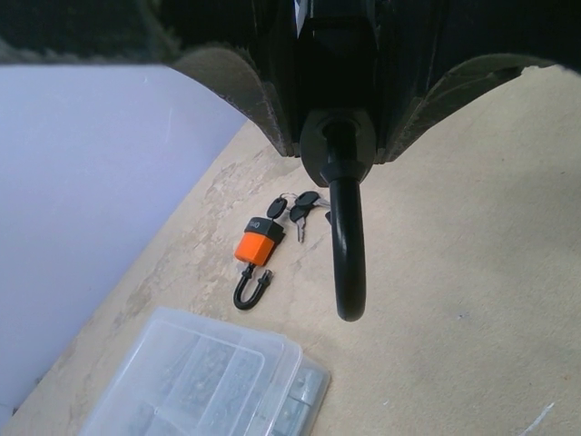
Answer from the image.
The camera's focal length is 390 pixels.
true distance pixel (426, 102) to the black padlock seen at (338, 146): 30 mm
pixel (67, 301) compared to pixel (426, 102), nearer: Pixel (426, 102)
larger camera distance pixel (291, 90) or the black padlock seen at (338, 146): The black padlock seen at (338, 146)
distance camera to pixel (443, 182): 265 mm
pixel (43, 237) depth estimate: 663 mm
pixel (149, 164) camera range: 715 mm
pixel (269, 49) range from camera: 32 mm
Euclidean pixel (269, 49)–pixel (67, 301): 783 mm
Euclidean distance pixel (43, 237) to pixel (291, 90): 711 mm
